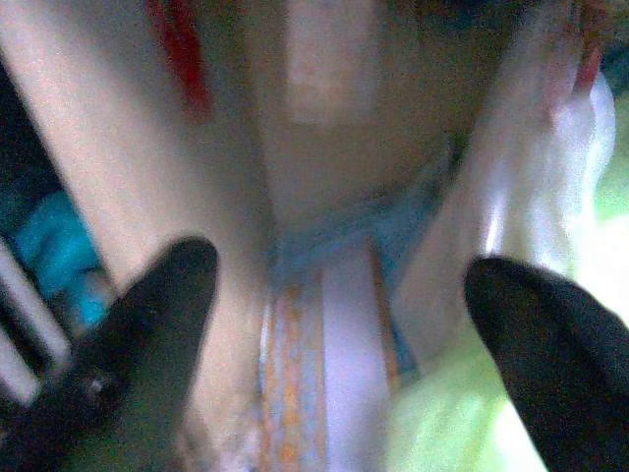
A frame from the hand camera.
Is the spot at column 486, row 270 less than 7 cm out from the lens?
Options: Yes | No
No
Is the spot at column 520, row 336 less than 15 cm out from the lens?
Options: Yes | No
Yes
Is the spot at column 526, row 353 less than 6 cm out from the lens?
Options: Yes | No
No
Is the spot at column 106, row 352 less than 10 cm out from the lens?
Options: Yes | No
Yes
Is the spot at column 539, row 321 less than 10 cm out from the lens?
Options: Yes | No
Yes
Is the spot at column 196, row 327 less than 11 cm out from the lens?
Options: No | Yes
Yes
